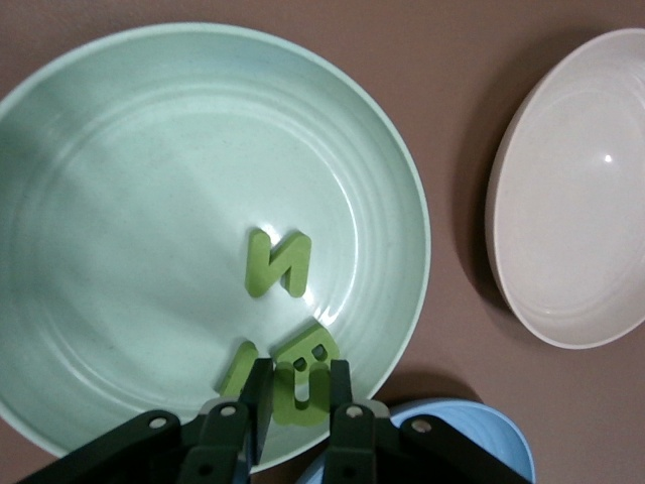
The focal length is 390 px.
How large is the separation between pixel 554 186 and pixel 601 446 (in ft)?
0.807

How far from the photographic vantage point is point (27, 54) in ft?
0.490

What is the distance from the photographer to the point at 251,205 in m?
0.186

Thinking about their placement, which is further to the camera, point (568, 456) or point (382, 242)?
point (568, 456)

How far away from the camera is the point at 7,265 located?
147mm

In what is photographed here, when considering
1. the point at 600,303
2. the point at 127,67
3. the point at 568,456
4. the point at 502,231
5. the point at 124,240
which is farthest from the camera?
the point at 568,456

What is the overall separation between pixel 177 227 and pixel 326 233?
7.2 centimetres

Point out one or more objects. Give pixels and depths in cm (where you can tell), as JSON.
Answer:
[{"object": "green plate", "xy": [122, 180], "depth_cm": 16.4}, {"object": "green letter", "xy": [302, 379]}]

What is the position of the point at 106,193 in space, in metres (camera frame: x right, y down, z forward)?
(-0.092, -0.022, 0.162)

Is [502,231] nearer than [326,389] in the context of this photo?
No

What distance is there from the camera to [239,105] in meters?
0.172

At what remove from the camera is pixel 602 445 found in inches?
13.28

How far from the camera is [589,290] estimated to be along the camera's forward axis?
281mm

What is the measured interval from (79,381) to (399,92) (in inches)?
8.11

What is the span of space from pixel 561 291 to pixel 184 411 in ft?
0.833

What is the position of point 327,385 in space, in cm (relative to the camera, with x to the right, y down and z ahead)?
(0.1, 5.2, 14.6)

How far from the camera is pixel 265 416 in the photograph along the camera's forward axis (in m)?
0.140

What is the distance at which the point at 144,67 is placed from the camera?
0.480 ft
